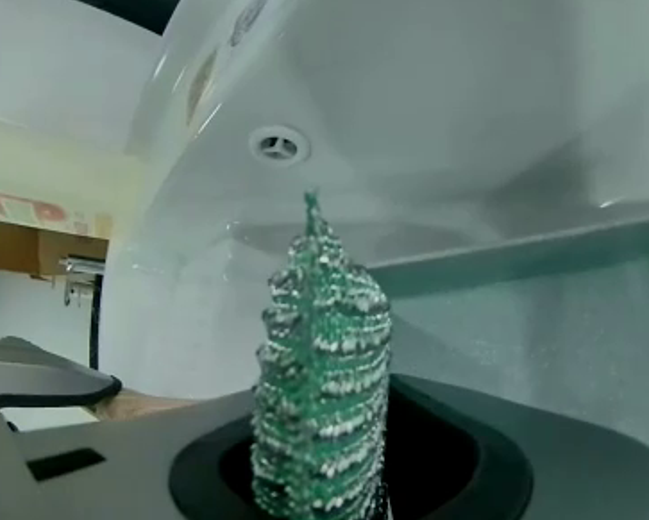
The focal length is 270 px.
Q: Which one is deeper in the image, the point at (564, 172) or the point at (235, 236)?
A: The point at (235, 236) sits farther back.
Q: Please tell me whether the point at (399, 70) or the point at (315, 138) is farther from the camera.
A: The point at (315, 138) lies farther out.
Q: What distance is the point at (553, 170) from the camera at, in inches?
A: The point at (553, 170) sits about 3.6in away.
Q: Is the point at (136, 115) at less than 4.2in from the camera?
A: Nope.
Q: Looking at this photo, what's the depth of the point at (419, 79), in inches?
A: It's 2.8in away.
